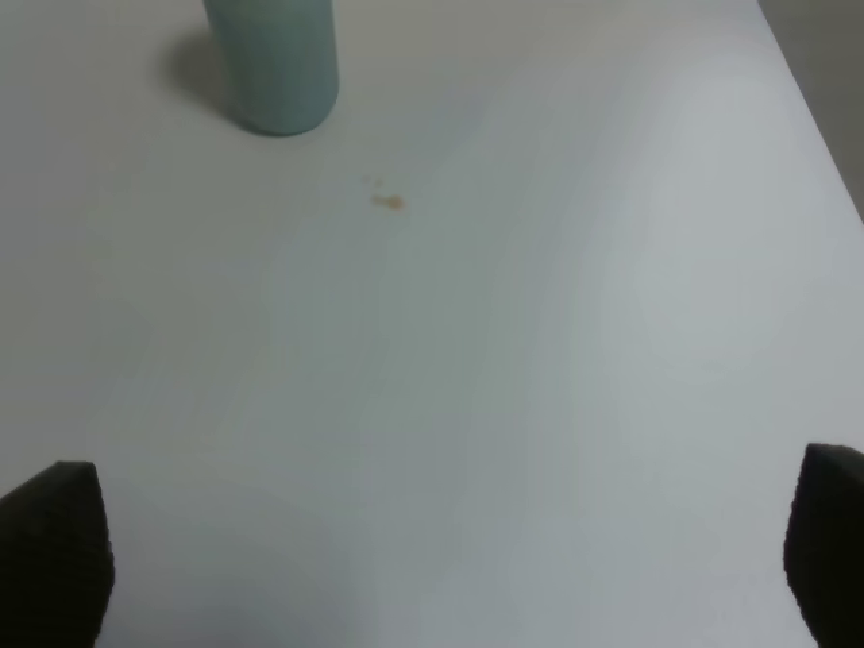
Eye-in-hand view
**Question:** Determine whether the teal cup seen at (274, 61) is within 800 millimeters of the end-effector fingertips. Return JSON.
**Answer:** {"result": true}

